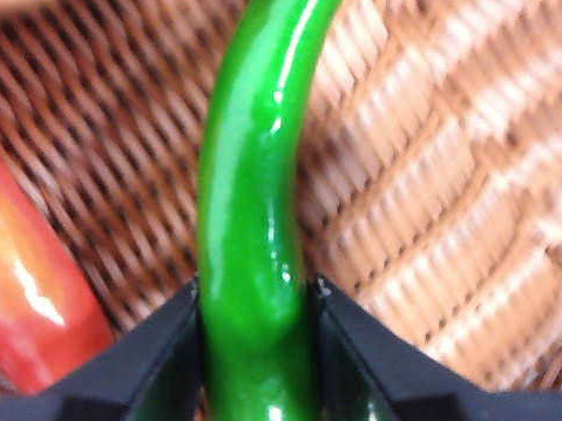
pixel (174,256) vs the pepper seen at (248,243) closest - the pepper seen at (248,243)
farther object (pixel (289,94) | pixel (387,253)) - pixel (387,253)
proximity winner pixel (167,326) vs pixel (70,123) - pixel (167,326)
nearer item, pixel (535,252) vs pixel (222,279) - pixel (222,279)
